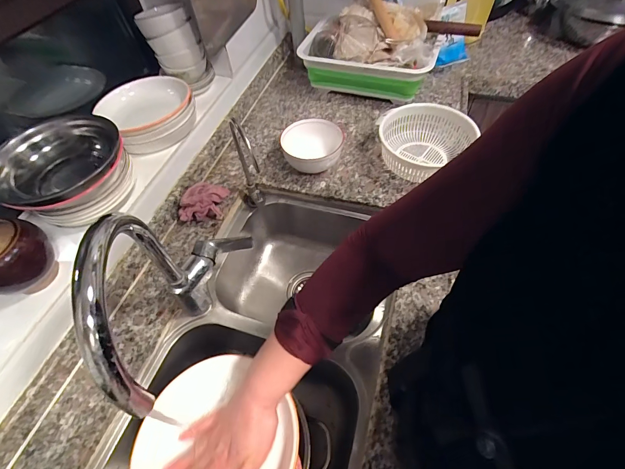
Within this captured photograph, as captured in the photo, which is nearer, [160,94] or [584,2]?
[160,94]

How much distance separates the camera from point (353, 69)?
31.92 inches

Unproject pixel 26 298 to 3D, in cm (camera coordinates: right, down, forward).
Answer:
(-45.1, 10.1, 49.1)

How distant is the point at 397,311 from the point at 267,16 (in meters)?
0.957

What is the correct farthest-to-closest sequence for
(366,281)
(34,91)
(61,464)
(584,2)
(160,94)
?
(584,2) → (34,91) → (160,94) → (61,464) → (366,281)

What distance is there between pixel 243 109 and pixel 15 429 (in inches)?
31.10

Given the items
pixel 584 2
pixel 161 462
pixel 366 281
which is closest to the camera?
pixel 366 281

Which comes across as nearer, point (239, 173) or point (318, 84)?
point (239, 173)

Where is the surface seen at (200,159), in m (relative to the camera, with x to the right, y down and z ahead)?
(-0.267, -0.178, 0.743)

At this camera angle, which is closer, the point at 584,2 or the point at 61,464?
the point at 61,464

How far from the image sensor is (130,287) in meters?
0.593

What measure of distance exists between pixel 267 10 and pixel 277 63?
143mm

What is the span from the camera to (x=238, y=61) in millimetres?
835

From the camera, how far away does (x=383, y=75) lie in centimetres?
79.8

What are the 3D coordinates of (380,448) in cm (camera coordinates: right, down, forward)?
(9.4, 29.6, 43.0)

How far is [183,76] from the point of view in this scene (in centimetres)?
73.9

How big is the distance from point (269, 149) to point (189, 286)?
0.441 m

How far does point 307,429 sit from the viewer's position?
518 mm

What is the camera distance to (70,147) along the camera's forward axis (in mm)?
540

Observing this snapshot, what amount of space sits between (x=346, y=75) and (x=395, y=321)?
663mm

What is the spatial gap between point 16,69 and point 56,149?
90.1 cm

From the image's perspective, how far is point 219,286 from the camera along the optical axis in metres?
0.687

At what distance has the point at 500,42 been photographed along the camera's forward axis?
1075 millimetres
